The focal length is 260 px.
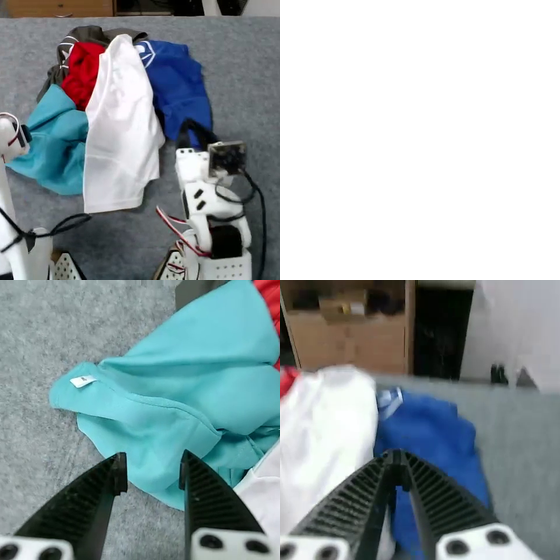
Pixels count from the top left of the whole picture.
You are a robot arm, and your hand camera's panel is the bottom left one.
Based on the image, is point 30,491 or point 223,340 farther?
point 30,491

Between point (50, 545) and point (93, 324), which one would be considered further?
point (93, 324)

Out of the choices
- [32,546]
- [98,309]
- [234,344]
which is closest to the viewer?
[32,546]

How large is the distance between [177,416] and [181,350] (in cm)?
5.1

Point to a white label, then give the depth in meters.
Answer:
[82, 382], 0.188 meters

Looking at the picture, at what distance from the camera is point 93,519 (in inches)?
3.51

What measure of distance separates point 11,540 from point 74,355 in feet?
0.644

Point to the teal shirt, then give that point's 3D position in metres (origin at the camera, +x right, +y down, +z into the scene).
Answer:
(190, 391), at (0.037, -0.021, 0.194)

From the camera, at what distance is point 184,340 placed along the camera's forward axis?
190 millimetres

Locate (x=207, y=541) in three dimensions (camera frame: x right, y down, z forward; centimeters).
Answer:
(1.9, 3.5, 7.7)

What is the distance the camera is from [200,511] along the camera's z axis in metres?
0.091

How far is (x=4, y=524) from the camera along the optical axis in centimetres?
25.1

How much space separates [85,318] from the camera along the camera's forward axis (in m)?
0.245

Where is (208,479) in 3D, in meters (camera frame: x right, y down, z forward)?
(0.028, 0.024, 0.109)

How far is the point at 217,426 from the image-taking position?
183mm

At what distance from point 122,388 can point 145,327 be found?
10.3cm

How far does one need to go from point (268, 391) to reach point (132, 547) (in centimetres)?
18.3

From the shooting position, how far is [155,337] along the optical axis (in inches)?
7.78

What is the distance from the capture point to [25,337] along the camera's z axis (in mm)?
243
